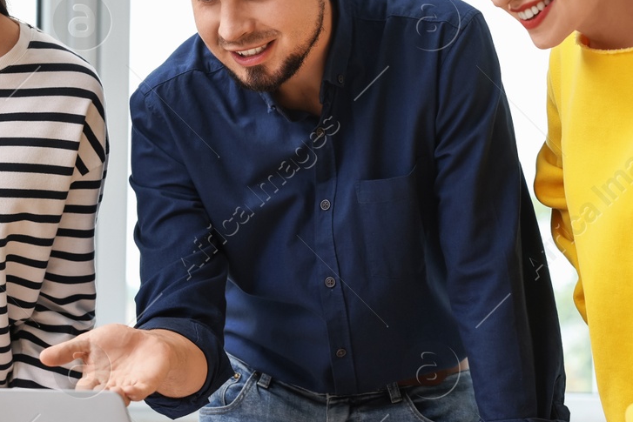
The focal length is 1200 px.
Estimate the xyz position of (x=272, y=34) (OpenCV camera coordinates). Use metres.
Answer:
(-0.05, -0.22, 1.47)

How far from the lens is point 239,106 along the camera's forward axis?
166cm

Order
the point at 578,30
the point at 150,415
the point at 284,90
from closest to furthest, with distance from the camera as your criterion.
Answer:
the point at 578,30 < the point at 284,90 < the point at 150,415

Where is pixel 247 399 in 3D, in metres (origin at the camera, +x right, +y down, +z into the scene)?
(-0.10, 0.26, 1.66)

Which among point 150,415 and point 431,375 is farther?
point 150,415

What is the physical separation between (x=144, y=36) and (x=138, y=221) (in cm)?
135

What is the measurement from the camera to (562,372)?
5.28ft

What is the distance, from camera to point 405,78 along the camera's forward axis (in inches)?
63.5

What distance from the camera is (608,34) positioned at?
138 centimetres

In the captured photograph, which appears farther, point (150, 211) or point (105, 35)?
point (105, 35)

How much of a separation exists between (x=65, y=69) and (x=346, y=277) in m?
0.47

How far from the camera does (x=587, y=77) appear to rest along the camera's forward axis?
1396mm

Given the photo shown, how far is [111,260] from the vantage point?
2.87 m

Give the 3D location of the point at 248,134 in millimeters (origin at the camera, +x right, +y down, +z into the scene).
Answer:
(-93, -105, 1642)

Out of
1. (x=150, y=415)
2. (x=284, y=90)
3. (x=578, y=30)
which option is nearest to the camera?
(x=578, y=30)

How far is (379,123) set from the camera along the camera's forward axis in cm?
162

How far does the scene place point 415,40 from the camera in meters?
1.64

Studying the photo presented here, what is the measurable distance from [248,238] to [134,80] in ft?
4.49

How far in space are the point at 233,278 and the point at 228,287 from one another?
0.04 metres

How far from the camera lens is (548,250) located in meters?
4.11

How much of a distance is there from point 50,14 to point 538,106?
1.51 meters

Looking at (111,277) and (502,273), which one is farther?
(111,277)

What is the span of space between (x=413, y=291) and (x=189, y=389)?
347mm
